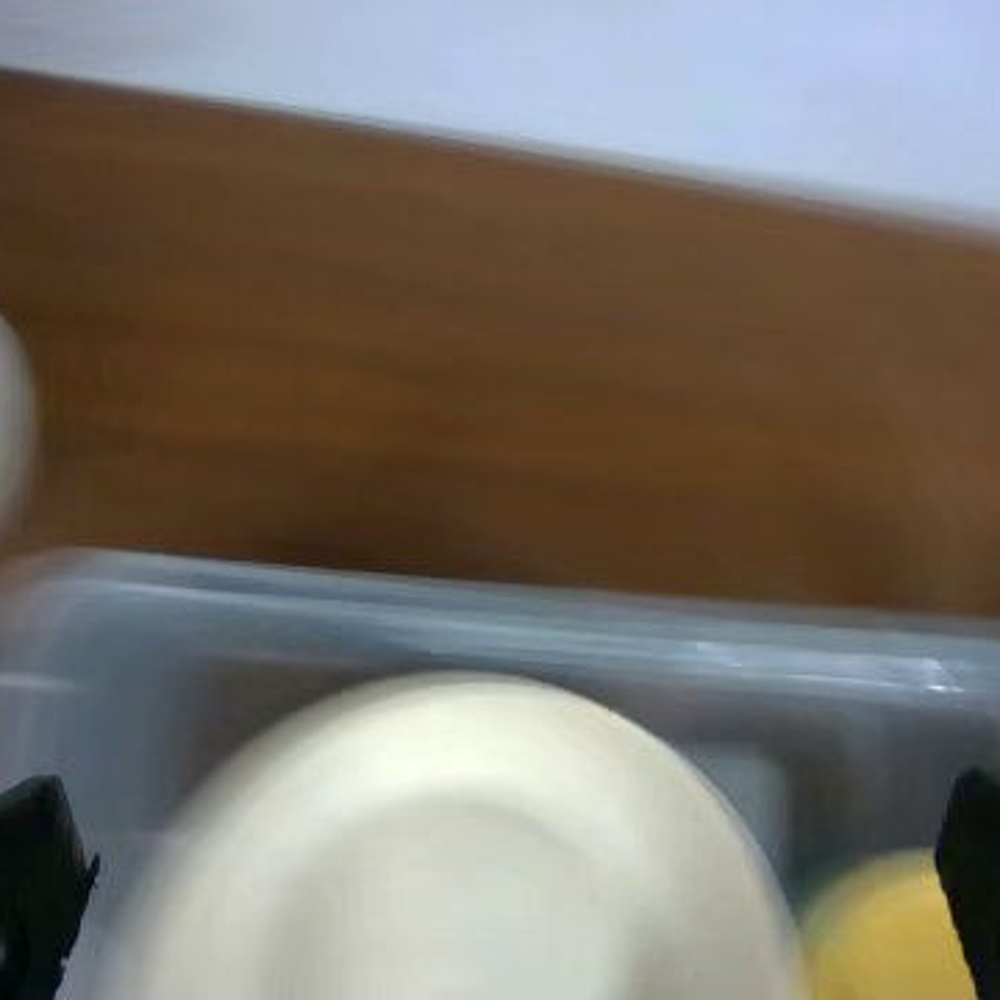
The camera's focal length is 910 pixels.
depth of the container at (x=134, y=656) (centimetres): 33.4
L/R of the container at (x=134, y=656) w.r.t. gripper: left
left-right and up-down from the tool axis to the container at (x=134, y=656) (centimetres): 14.4 left / 12.7 down
